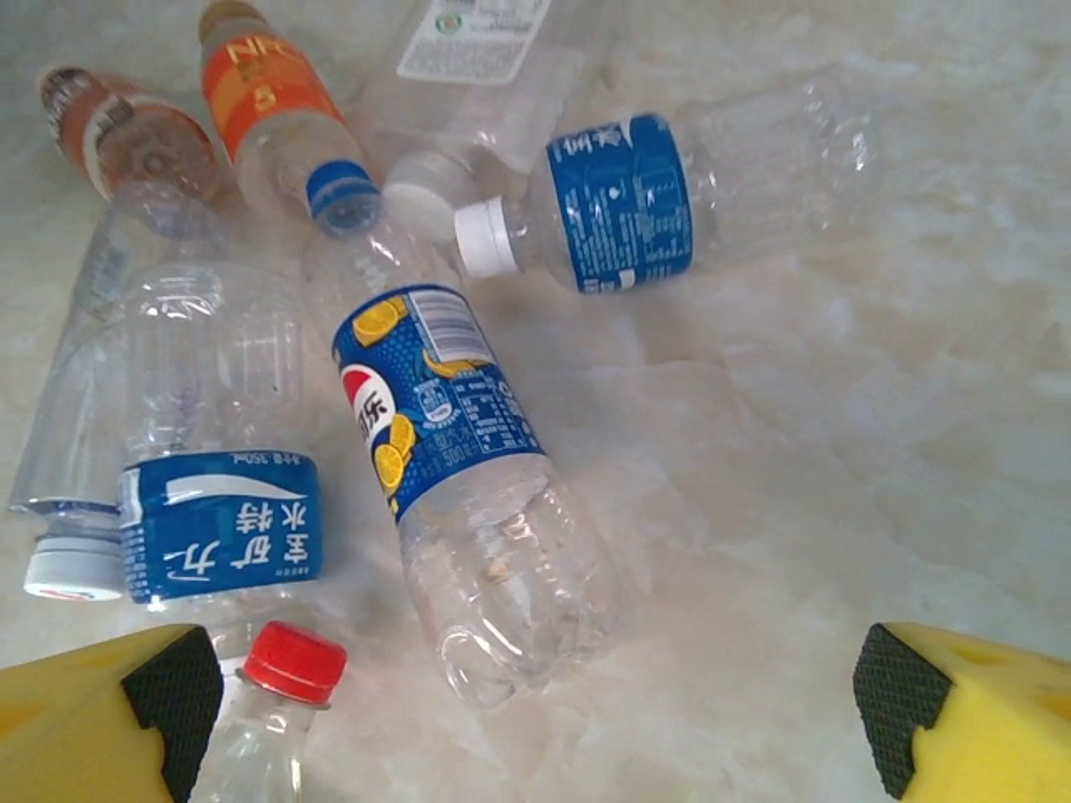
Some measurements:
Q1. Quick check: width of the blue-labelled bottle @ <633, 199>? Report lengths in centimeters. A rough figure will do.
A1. Around 6 centimeters across.

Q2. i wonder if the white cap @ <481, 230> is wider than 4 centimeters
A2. No

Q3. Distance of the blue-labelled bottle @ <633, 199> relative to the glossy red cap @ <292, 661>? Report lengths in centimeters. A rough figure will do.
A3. It comes to 19 centimeters.

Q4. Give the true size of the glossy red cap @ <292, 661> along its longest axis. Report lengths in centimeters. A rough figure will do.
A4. 3 centimeters, roughly.

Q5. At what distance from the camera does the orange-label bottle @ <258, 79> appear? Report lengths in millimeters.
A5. It's roughly 299 millimeters from the lens.

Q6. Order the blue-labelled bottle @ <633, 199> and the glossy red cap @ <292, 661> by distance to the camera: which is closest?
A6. Going with the glossy red cap.

